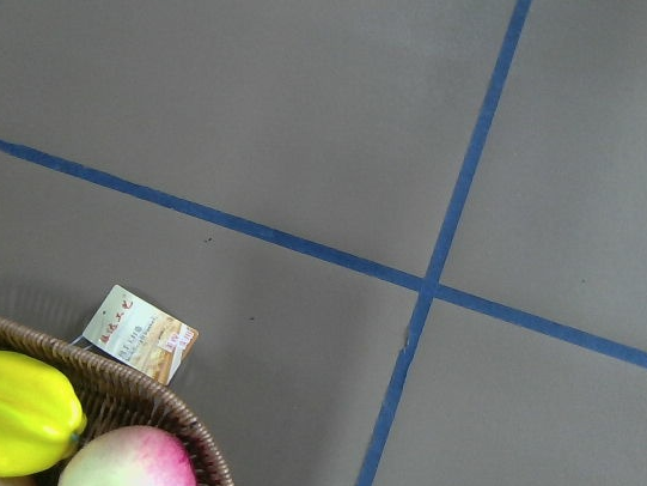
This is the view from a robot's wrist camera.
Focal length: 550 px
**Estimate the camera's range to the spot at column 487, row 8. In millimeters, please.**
395

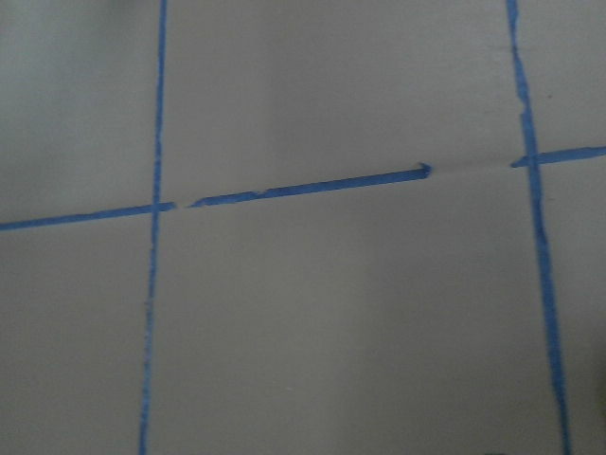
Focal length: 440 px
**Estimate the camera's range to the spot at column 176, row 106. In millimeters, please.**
526

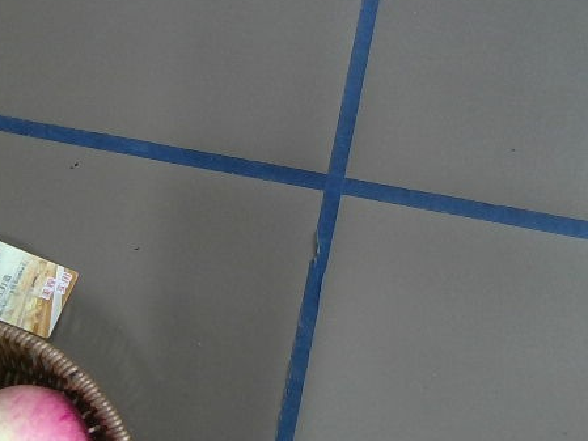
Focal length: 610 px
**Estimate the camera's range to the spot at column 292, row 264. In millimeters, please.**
355

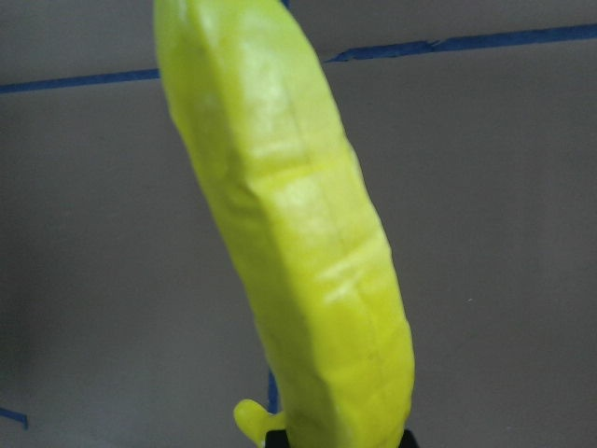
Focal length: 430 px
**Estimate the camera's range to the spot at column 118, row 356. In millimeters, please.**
462

